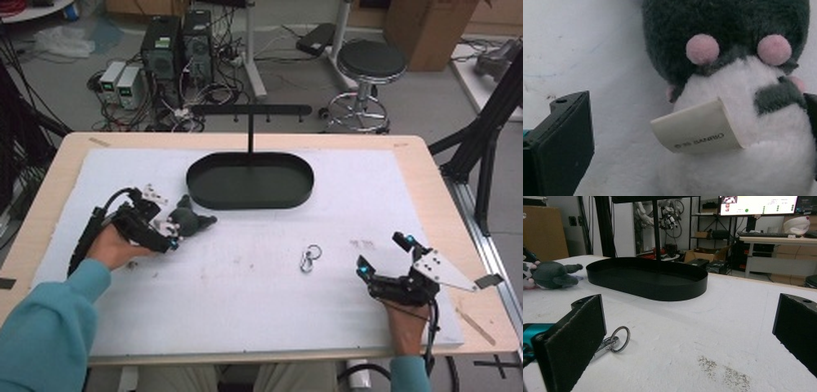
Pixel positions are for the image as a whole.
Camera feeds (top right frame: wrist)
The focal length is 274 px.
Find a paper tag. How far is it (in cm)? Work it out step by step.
Position in the image: (696, 131)
Endpoints: (663, 145), (729, 122)
Apparent span = sqrt((729 - 663)**2 + (145 - 122)**2) = 70 px
Real span ~ 1.8 cm
Distance = focal length * real span / apparent span = 274 * 1.8 / 70 = 7.0 cm
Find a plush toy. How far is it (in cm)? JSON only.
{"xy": [728, 88], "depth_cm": 7.8}
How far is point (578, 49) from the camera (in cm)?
14.4
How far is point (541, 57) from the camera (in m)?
0.145
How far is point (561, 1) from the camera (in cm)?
15.2
